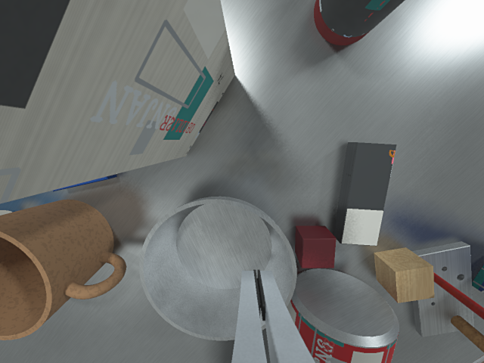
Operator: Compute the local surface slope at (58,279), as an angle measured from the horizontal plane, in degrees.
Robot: 88°
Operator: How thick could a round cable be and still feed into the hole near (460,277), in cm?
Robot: 0.7 centimetres
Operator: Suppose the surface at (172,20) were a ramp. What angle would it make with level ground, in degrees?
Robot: 90°
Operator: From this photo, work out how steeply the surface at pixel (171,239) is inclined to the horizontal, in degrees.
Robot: 71°
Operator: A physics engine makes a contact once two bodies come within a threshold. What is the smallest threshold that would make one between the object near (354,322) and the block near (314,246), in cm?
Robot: 1.4 centimetres
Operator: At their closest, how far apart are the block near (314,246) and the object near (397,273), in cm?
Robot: 5.3 centimetres
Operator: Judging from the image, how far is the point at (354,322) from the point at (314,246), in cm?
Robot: 6.0 centimetres
